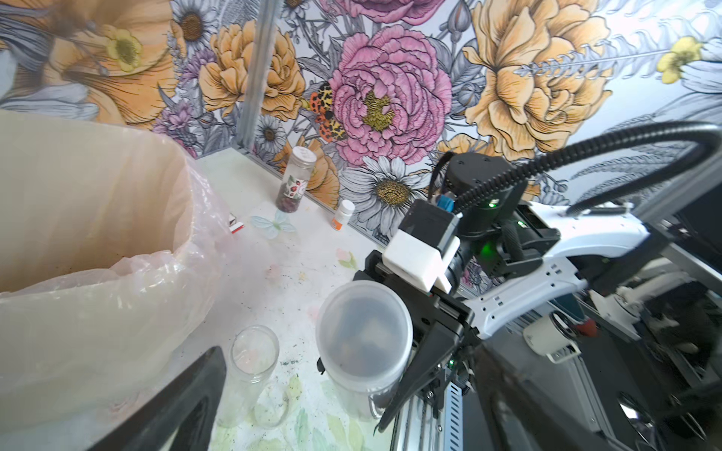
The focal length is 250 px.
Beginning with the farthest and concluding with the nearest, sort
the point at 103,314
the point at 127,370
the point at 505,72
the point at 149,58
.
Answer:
the point at 505,72, the point at 149,58, the point at 127,370, the point at 103,314

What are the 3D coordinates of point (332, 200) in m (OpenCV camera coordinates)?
(-0.072, -0.060, 0.882)

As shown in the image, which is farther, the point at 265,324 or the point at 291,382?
the point at 265,324

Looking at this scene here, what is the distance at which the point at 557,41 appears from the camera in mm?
519

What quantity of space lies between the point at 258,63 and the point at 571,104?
800 millimetres

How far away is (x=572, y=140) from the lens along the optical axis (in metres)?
0.58

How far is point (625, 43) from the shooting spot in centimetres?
49.1

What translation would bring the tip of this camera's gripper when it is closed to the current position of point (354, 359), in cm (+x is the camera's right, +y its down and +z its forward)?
(0.0, 1.9, 3.8)

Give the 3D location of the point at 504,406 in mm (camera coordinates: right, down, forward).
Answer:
(48, 56, 81)

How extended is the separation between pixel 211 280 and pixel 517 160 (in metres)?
0.70

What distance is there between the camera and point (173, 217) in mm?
272

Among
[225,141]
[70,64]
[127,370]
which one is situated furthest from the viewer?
[225,141]

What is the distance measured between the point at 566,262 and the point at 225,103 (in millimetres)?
879

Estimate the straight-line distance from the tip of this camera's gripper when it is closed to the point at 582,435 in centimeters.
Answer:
6.4

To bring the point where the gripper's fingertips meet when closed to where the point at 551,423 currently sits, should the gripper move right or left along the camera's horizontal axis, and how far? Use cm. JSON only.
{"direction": "right", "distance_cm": 4.8}

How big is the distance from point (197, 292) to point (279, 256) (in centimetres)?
37.2

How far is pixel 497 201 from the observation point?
8.53 inches

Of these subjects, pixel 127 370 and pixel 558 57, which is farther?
pixel 558 57

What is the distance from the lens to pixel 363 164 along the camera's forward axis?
783 millimetres

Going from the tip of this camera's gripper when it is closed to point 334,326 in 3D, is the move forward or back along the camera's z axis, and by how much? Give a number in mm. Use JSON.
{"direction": "forward", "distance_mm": 45}

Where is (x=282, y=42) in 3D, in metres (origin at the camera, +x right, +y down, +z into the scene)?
(-0.199, -0.462, 0.712)

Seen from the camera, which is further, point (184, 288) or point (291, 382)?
point (291, 382)

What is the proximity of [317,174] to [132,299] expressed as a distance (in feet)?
2.31

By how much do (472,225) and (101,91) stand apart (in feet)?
2.11

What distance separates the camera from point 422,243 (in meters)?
0.16

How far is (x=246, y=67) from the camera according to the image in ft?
2.41

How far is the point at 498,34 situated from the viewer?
544 mm
